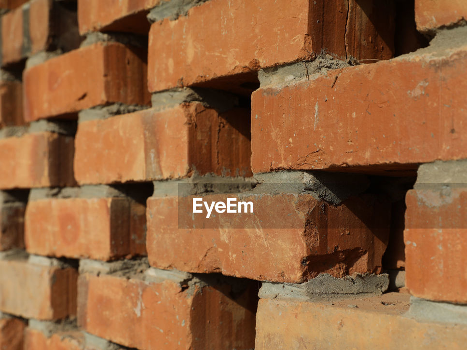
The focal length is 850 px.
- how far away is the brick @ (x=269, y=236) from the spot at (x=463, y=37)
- 20.4 cm
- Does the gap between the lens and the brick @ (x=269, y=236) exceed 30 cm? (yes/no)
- yes
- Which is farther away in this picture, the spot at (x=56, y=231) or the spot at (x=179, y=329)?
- the spot at (x=56, y=231)
